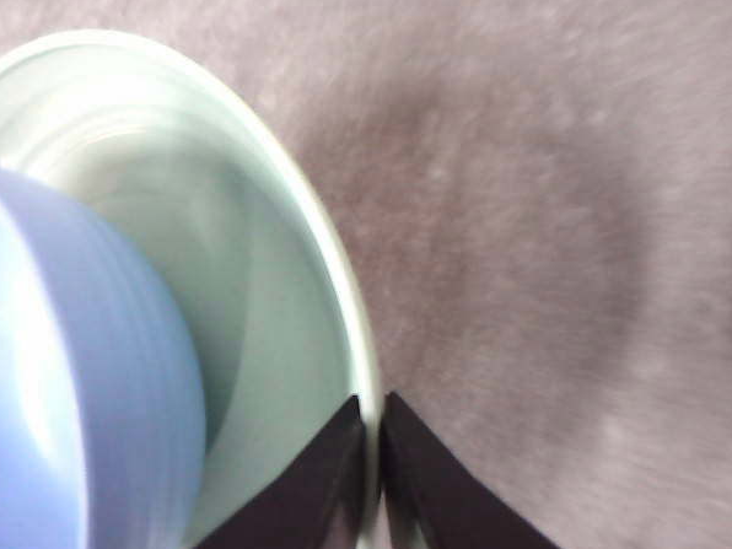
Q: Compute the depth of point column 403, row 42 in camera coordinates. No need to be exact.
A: Approximately 28 cm
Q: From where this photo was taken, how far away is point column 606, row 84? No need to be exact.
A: Approximately 22 cm
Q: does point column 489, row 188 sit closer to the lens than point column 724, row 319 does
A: No
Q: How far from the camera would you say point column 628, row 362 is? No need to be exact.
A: Approximately 19 cm
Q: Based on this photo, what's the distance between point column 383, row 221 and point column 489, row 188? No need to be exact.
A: Approximately 5 cm
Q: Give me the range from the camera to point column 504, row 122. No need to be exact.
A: Approximately 24 cm
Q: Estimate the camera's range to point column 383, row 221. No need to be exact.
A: Approximately 26 cm
